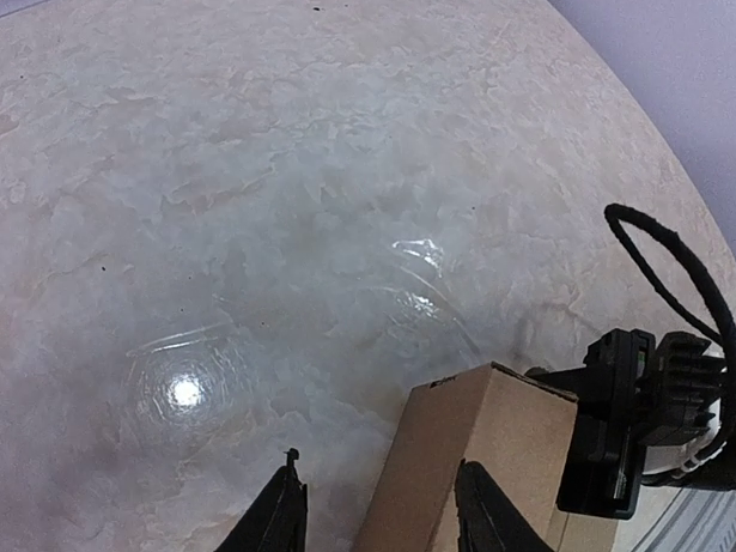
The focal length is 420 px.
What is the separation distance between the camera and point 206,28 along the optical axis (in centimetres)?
32.8

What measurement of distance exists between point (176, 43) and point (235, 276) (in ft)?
0.766

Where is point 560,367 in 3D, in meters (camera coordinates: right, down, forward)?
(0.143, 0.068, 0.288)

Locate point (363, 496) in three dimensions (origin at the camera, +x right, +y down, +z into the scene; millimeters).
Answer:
(-3, 125, 218)

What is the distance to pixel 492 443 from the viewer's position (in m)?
0.155

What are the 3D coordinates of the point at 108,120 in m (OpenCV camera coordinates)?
(-0.198, -0.117, 0.264)

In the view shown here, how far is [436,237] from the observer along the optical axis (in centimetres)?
30.1

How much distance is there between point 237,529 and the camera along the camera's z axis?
2.58 inches

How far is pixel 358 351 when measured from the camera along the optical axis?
252 millimetres

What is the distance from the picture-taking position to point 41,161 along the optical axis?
23.6cm

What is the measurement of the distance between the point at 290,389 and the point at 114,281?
125 millimetres

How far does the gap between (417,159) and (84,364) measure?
27.7 cm

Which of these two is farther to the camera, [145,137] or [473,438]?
[145,137]

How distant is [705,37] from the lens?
0.420 m

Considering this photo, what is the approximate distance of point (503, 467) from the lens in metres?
0.152

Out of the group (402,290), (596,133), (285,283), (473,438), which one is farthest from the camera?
(596,133)

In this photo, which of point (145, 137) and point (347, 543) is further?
point (145, 137)

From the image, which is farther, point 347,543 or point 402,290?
point 402,290

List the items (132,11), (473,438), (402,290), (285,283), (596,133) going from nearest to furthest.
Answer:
(473,438), (285,283), (402,290), (132,11), (596,133)

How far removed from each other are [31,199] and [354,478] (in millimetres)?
280

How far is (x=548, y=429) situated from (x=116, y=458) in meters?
0.219

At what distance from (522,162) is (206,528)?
376 mm

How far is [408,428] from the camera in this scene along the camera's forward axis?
22.3cm
